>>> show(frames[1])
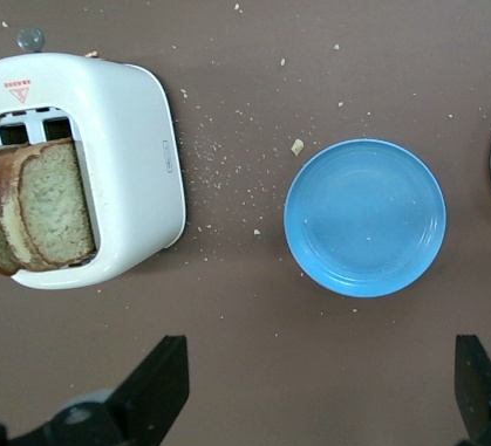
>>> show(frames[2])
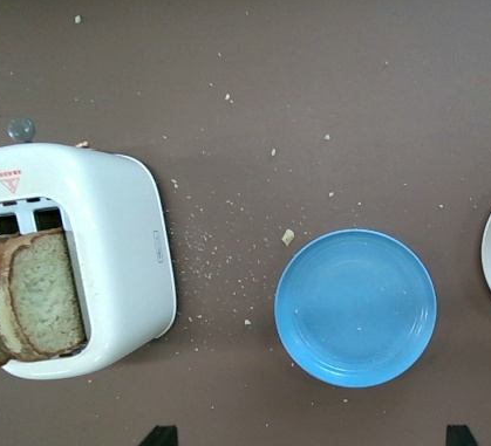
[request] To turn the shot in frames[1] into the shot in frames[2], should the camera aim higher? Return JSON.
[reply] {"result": "yes"}
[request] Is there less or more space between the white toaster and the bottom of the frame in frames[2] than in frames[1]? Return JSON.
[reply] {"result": "less"}
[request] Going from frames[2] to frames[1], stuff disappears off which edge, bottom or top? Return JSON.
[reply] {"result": "top"}
